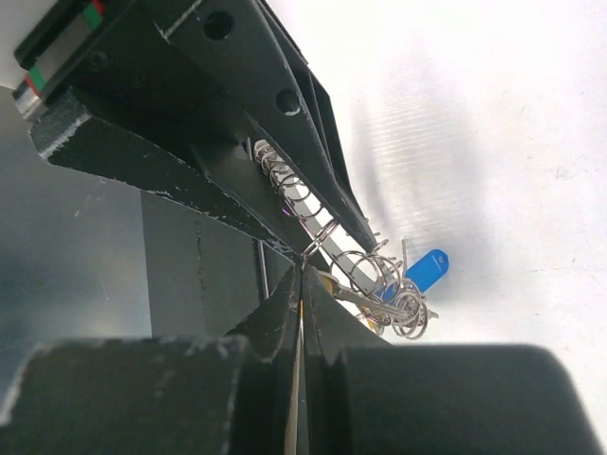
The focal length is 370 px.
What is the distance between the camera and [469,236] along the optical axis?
30.1 centimetres

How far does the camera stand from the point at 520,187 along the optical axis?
0.955 feet

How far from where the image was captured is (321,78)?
35.0 centimetres

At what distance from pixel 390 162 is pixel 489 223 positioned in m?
0.096

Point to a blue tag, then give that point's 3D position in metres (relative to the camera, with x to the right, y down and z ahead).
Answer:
[425, 270], at (0.094, 0.030, 0.287)

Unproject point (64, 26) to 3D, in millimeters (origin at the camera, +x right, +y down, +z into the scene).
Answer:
(-61, -52, 92)

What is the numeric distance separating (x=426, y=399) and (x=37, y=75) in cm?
11.5

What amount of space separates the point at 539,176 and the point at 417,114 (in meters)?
0.109

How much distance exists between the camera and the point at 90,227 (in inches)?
16.75

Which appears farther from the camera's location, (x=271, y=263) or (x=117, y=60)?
(x=271, y=263)

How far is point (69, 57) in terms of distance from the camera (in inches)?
3.54

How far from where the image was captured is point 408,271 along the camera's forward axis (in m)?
0.294

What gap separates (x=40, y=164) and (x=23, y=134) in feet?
0.177

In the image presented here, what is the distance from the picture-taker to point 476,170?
30.2 cm

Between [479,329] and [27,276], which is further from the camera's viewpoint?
[27,276]

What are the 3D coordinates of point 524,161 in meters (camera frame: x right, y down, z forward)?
(0.175, -0.056, 0.291)

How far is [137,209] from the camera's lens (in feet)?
1.329

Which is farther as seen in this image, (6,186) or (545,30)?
(6,186)
